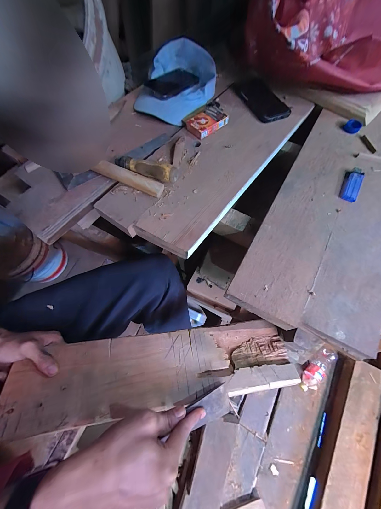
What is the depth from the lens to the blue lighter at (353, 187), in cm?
38.5
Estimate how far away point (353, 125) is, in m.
0.443
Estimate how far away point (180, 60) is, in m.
0.446
